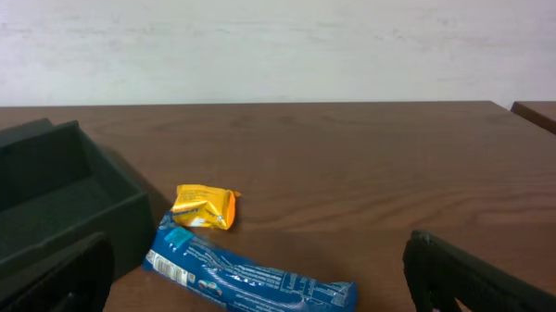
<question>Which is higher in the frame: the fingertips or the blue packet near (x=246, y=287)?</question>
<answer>the fingertips</answer>
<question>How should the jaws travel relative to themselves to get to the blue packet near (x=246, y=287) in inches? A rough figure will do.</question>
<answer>left by 0 inches, down by 5 inches and forward by 3 inches</answer>
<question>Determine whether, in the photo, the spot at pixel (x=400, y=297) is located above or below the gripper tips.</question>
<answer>below</answer>
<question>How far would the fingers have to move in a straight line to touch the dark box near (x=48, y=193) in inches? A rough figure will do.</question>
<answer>around 15 inches</answer>
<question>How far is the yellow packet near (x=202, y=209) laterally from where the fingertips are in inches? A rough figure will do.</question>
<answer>left by 2 inches</answer>
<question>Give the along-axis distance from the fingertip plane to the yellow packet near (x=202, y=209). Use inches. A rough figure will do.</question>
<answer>around 7 inches</answer>
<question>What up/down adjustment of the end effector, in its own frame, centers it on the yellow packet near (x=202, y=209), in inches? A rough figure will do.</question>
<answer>down by 5 inches</answer>
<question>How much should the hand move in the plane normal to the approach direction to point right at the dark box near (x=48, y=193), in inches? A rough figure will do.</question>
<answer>left by 10 inches and down by 5 inches</answer>
